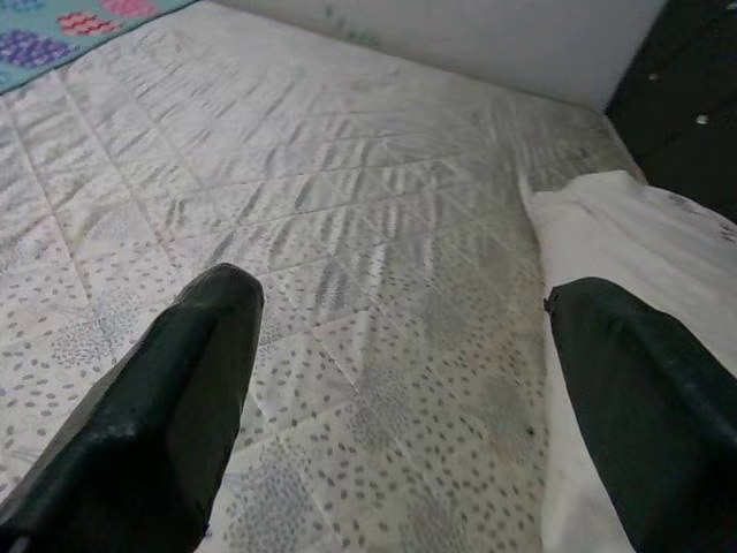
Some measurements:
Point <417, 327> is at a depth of 0.582 m.
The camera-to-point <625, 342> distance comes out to 0.076 m.
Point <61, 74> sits 0.835 m from the camera.
